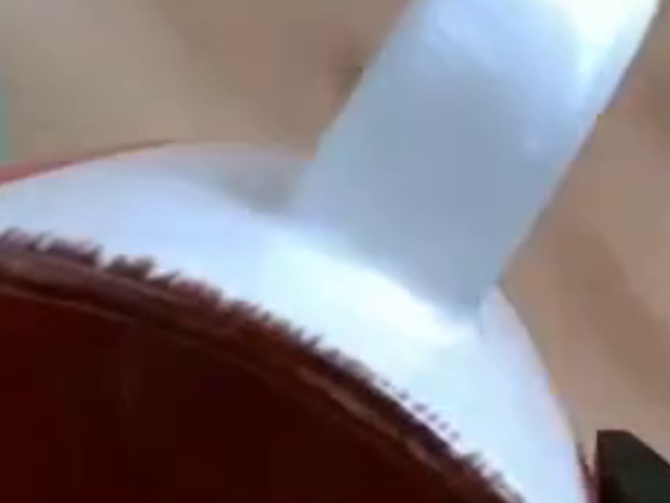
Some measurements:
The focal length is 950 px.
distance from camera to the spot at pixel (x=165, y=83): 0.342 metres.
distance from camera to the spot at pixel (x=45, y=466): 0.127 metres.
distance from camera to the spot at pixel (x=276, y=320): 0.063 metres.
